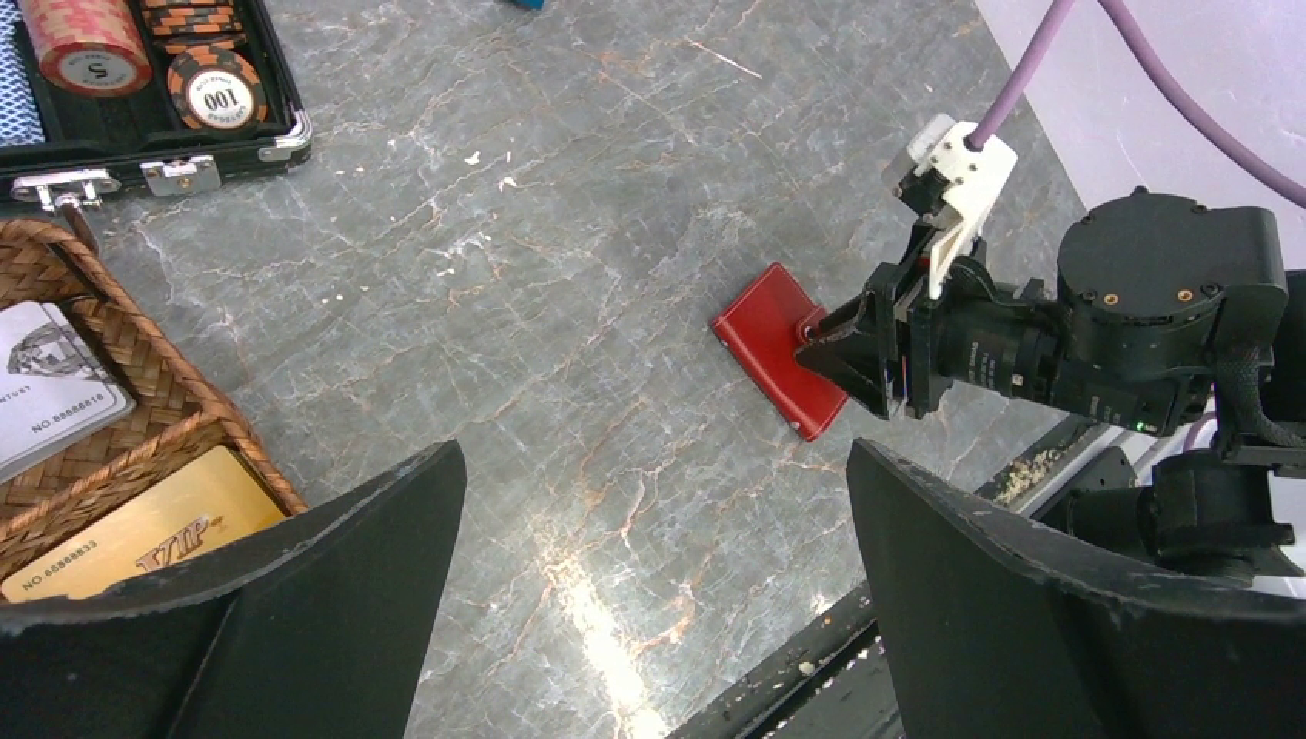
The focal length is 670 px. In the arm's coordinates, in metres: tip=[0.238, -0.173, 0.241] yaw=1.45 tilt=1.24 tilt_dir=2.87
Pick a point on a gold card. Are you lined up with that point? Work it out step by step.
Gold card: pixel (210, 504)
Going straight down, the gripper lands at: (479, 539)
Error right in the image ~ -0.119 m
Error up in the image ~ 0.007 m
Image right, in the arm's axes = (cos(yaw), sin(yaw)) = (cos(1.45), sin(1.45)) = (0.121, 0.993)
Image up, in the arm's axes = (-sin(yaw), cos(yaw)) = (-0.993, 0.121)
Move = error right * image right + error up * image up = -0.119 * (0.121, 0.993) + 0.007 * (-0.993, 0.121) = (-0.021, -0.117) m
New position = tip + move = (0.238, -0.173) + (-0.021, -0.117) = (0.217, -0.290) m
Length of the move = sqrt((-0.021)**2 + (-0.117)**2) = 0.119 m
Lined up (within 0.02 m)? 0.119 >= 0.02, so no
